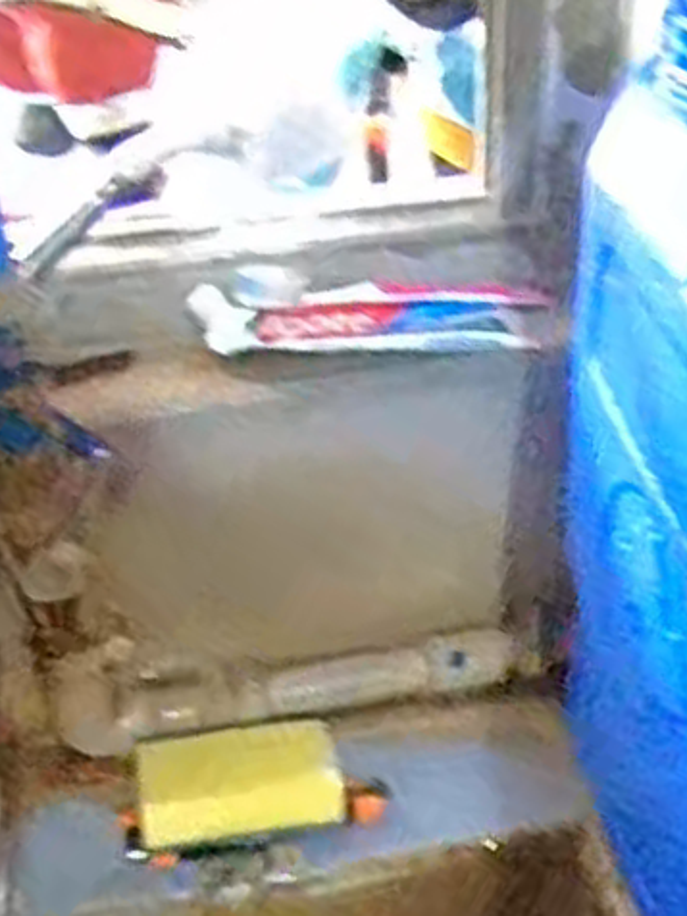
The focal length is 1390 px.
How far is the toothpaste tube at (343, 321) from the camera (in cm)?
72.8
